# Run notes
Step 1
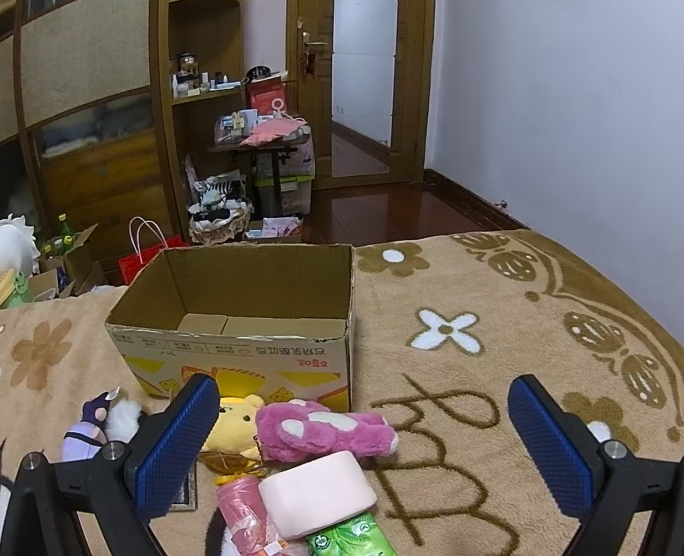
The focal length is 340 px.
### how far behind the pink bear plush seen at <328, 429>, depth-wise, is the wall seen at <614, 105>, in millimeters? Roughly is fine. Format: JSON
{"estimate_mm": 598}

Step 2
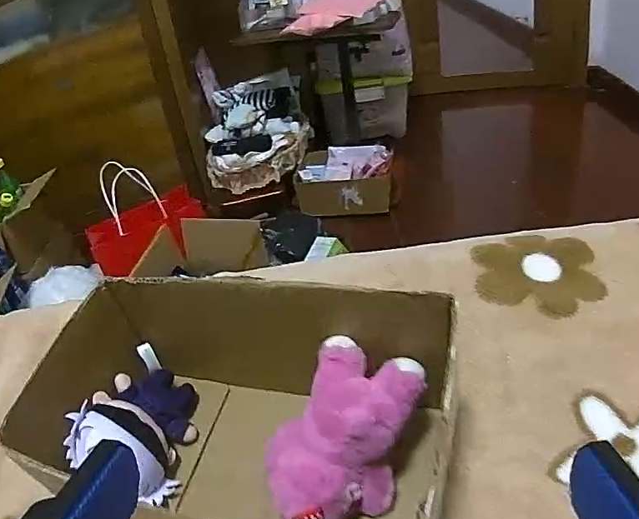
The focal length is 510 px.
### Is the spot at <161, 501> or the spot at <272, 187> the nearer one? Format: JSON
{"estimate": "spot at <161, 501>"}

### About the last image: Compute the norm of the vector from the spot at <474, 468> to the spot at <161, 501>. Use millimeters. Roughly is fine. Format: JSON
{"estimate_mm": 205}

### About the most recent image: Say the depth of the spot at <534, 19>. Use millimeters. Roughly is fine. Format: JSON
{"estimate_mm": 1743}

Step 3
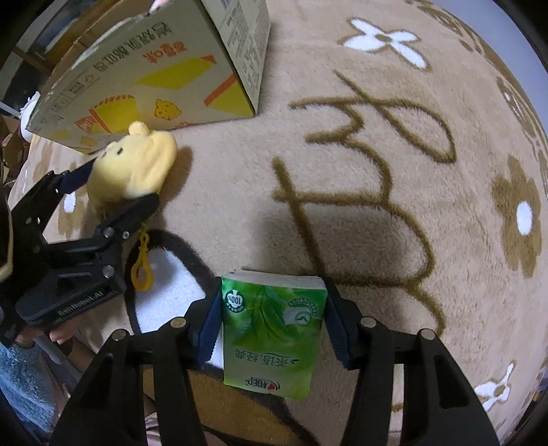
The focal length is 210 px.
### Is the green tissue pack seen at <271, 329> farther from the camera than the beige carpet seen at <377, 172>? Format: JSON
{"estimate": false}

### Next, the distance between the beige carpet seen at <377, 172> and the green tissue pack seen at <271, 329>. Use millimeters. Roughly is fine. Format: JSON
{"estimate_mm": 111}

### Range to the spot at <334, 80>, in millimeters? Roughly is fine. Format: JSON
{"estimate_mm": 131}

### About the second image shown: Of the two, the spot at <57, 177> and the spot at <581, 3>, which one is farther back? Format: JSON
{"estimate": "spot at <581, 3>"}

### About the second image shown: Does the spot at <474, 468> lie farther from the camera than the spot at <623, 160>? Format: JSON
{"estimate": false}

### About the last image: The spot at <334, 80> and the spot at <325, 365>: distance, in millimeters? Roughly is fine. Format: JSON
{"estimate_mm": 208}

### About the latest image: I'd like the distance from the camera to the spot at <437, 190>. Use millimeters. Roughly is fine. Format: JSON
{"estimate_mm": 109}

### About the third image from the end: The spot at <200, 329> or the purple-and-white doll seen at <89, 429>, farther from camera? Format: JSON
{"estimate": "spot at <200, 329>"}

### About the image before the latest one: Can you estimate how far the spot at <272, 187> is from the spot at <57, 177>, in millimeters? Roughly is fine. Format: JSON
{"estimate_mm": 706}

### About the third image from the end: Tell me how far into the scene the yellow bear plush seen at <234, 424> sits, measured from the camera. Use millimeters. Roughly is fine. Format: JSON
{"estimate_mm": 272}

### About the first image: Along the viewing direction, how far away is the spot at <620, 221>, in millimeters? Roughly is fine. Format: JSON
{"estimate_mm": 967}

